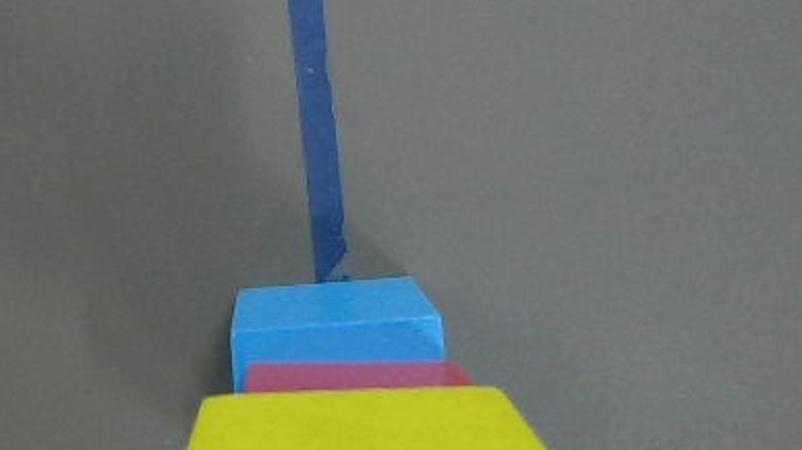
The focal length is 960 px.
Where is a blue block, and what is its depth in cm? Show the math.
Position in the image: (365, 318)
Endpoints: (230, 342), (437, 310)
Apparent size = √((437 - 230)² + (342 - 310)²) = 209 px
Actual size ≈ 5.0 cm
Depth = focal length × actual size / apparent size = 960 × 5.0 / 209 = 23.0 cm
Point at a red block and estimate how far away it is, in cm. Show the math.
Position in the image: (268, 376)
Endpoints: (247, 377), (465, 375)
Apparent size = √((465 - 247)² + (377 - 375)²) = 218 px
Actual size ≈ 5.0 cm
Depth = focal length × actual size / apparent size = 960 × 5.0 / 218 = 22.0 cm
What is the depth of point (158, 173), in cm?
27.3
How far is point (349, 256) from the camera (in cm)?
27.5
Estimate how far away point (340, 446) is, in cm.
14.5
